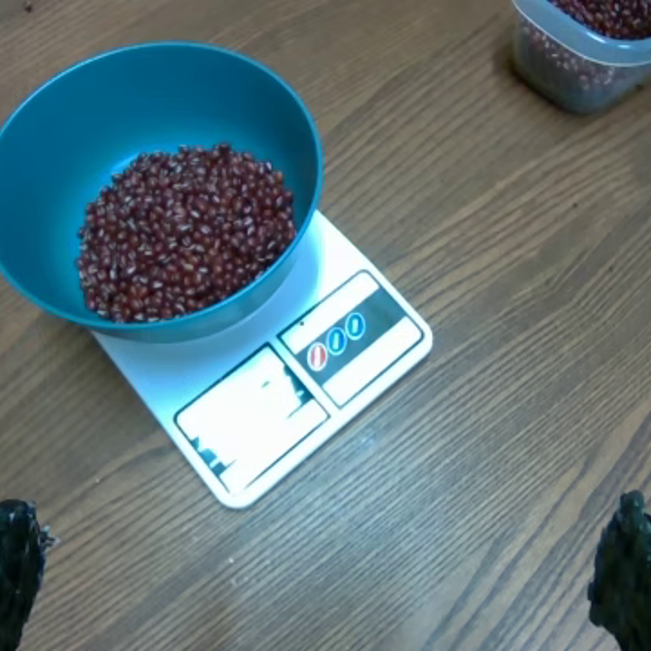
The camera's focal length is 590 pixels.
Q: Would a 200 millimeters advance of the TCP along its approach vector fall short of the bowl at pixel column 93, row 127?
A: Yep.
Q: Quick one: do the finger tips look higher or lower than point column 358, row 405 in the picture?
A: Lower.
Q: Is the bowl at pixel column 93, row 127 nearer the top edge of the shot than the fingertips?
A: Yep.
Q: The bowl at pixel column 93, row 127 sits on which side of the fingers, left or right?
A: Left.
